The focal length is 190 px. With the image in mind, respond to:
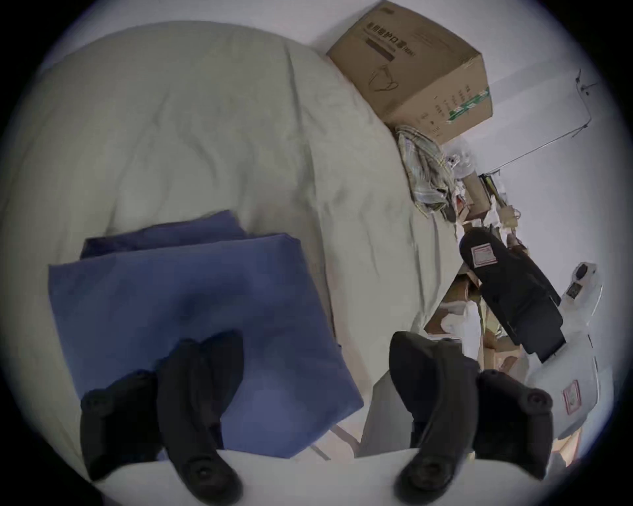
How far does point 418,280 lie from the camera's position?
0.318 m

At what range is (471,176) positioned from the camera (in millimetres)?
1114

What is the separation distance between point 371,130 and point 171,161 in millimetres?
481

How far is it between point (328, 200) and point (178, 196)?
0.175 metres

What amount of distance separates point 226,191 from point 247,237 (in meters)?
0.053

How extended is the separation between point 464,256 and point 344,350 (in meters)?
0.156

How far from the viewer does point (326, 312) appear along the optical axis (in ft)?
0.620

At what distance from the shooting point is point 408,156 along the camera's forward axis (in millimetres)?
490

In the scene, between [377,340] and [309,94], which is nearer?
[377,340]

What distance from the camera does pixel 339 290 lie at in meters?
0.207

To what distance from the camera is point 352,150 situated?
1.053 feet

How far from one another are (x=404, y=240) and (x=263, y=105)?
337 millimetres

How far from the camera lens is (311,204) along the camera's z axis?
8.56 inches

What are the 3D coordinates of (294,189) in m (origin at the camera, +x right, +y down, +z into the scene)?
(-0.026, -0.075, 0.209)

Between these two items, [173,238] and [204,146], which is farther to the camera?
[204,146]

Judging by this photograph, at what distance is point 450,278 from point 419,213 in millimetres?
215

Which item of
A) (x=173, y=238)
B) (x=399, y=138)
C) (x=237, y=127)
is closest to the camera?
(x=173, y=238)

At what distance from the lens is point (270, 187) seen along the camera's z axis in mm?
191

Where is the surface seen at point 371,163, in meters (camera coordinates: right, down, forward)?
(0.112, -0.188, 0.348)

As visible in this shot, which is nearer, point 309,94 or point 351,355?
point 351,355

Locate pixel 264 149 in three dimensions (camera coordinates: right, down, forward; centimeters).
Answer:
(-6.4, -12.8, 20.1)

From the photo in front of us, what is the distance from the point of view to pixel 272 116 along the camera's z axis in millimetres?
225

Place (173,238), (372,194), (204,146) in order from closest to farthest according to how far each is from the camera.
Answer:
1. (173,238)
2. (204,146)
3. (372,194)
